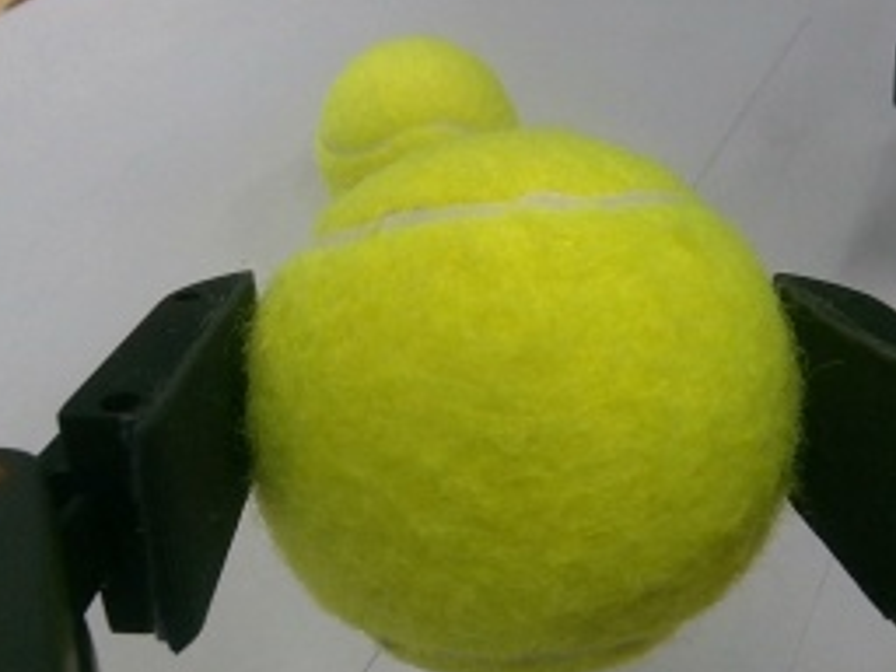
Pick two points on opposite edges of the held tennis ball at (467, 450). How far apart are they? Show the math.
Real size ≈ 6.7 cm
Edges: (361, 631), (640, 158)
Size in the image = √((640 − 361)² + (631 − 158)²) = 549 px
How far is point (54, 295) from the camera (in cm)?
24.9
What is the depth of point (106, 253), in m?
0.26
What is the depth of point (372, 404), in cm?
8.2
